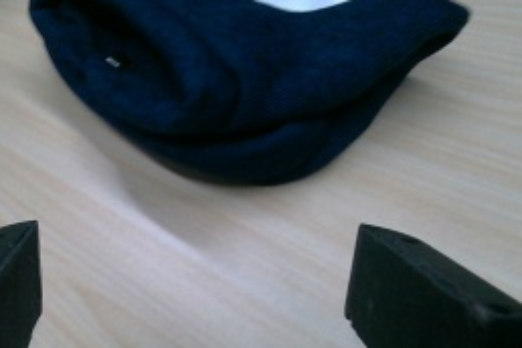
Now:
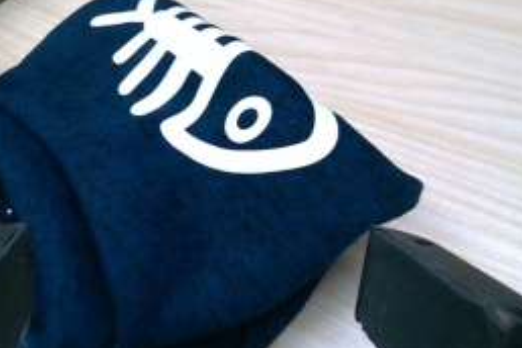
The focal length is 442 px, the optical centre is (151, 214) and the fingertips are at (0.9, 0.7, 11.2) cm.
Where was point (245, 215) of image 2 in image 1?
[331, 32]
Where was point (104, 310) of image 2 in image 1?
[230, 76]
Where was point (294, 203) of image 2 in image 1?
[374, 15]
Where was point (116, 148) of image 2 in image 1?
out of view
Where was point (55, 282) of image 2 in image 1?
[190, 57]
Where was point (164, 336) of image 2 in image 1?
[276, 105]
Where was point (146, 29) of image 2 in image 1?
out of view
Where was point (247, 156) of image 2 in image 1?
out of view
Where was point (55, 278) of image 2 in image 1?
[189, 55]
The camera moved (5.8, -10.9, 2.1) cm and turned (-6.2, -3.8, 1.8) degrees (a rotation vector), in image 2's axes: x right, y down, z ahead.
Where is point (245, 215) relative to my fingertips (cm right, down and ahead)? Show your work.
Same point in image 1: (331, 32)
Lens distortion: small
With the camera's turn undone = (331, 32) rotated by (6.2, 3.8, -1.8) degrees = (370, -40)
Parallax in y = -40 - 215 = -255 px
Pixels from centre = -40 - 214 = -254 px
Depth = (focal length · move down - pixels from centre · move ahead) / parallax = (442 · (-10.9) - (-254) · 2.1) / (-255) = (-4817.8 - (-533.4)) / (-255) = -4284.4 / (-255) = 16.8 cm
Right of the camera = (x - centre x) · depth / focal length = (245 - 151) · 16.8 / 442 = 3.6 cm
Down from the camera = (y - centre y) · depth / focal length = (215 - 214) · 16.8 / 442 = 0.0 cm
From the fingertips = (right, down, depth) - fingertips = (3.6, 0.0, 16.8) - (0.9, 0.7, 11.2) = (2.7, -0.7, 5.6) cm
Is that point where the fingertips would close? no
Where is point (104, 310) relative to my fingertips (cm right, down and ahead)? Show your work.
Same point in image 1: (230, 76)
Lens distortion: small
With the camera's turn undone = (230, 76) rotated by (6.2, 3.8, -1.8) degrees = (259, 16)
Parallax in y = 16 - 310 = -294 px
Pixels from centre = 16 - 214 = -198 px
Depth = (focal length · move down - pixels from centre · move ahead) / parallax = (442 · (-10.9) - (-198) · 2.1) / (-294) = (-4817.8 - (-415.8)) / (-294) = -4402 / (-294) = 15.0 cm
Right of the camera = (x - centre x) · depth / focal length = (104 - 151) · 15.0 / 442 = -1.6 cm
Down from the camera = (y - centre y) · depth / focal length = (310 - 214) · 15.0 / 442 = 3.3 cm
From the fingertips = (right, down, depth) - fingertips = (-1.6, 3.3, 15.0) - (0.9, 0.7, 11.2) = (-2.5, 2.6, 3.8) cm
Is that point where the fingertips would close? no
